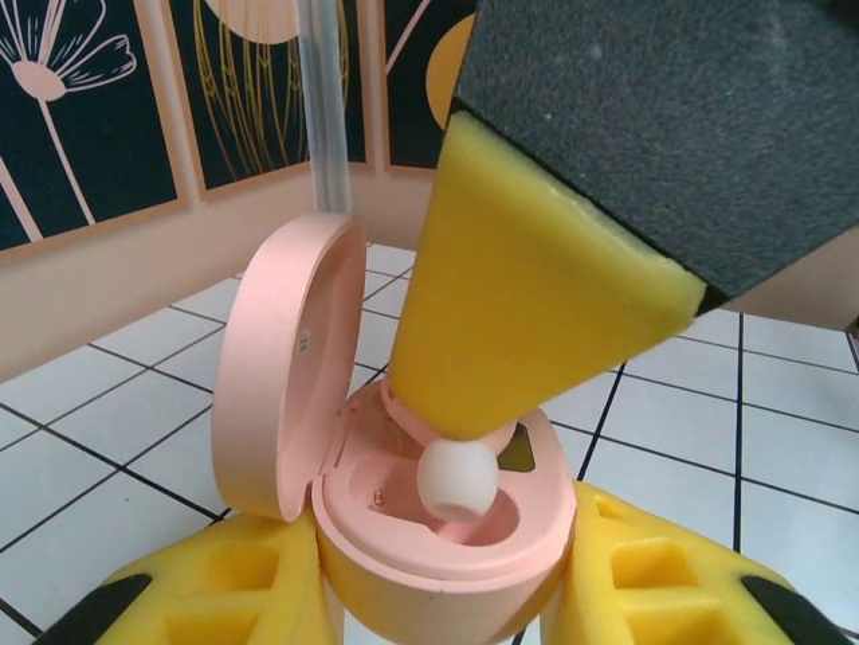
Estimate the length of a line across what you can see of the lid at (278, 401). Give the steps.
Real size ≈ 4.2 cm
Edge pixels: (258, 513), (314, 213)
Size in the image = sqrt((314 - 258)^2 + (513 - 213)^2) = 305 px
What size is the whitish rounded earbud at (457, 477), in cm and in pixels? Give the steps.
Real size ≈ 1.1 cm
Edge pixels: (457, 441), (457, 520)
Size in the image = 520 - 441 = 79 px
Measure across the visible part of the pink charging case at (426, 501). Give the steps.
Real size ≈ 5.5 cm
Edge pixels: (235, 302), (535, 615)
Size in the image = sqrt((535 - 235)^2 + (615 - 302)^2) = 434 px
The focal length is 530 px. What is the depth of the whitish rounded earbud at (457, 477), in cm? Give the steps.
Distance from the camera = focal length * real size / size in the image = 530 * 1.1 / 79 = 7.4 cm
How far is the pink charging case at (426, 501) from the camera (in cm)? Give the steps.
Distance from the camera = focal length * real size / size in the image = 530 * 5.5 / 434 = 6.7 cm
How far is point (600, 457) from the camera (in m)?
0.396
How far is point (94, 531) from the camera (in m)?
0.337
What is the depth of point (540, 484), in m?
0.079
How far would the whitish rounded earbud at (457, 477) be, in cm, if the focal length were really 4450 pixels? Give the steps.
Distance from the camera = focal length * real size / size in the image = 4450 * 1.1 / 79 = 62.0 cm
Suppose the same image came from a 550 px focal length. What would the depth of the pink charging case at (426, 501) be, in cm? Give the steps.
Distance from the camera = focal length * real size / size in the image = 550 * 5.5 / 434 = 7.0 cm
